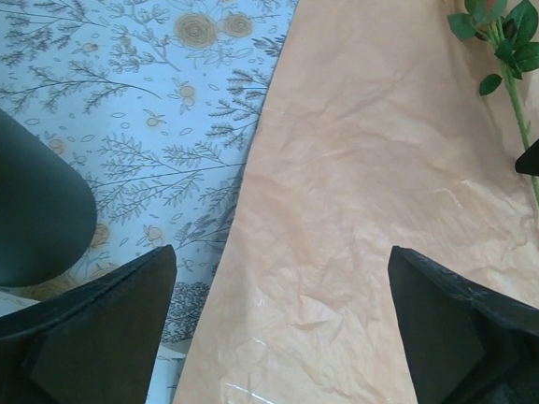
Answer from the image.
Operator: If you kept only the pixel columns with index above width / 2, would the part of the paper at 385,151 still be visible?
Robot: yes
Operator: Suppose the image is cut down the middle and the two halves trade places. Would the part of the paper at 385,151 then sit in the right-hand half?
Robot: no
